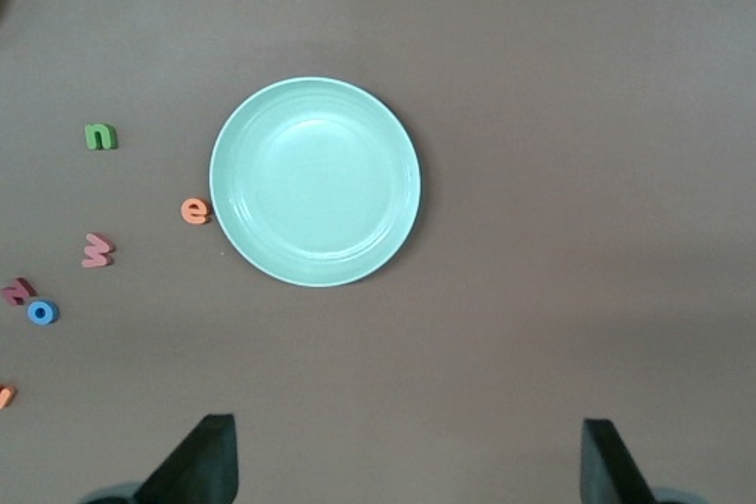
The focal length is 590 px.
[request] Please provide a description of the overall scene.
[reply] A round, pale turquoise plate lies on a plain greyish-brown surface, with several small, colourful letter-shaped pieces scattered to its left. The right side of the surface is empty, and two dark gripper fingers are visible at the bottom edge of the view.
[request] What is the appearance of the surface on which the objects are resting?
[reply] The objects are resting on a plain, flat, greyish-brown surface.
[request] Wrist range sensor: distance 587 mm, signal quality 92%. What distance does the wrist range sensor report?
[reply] The wrist range sensor reports a distance of 587 mm.
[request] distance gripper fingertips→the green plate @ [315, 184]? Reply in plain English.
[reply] Approximately 43.9 cm.
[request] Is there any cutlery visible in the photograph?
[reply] No, there is no cutlery visible in the photograph.
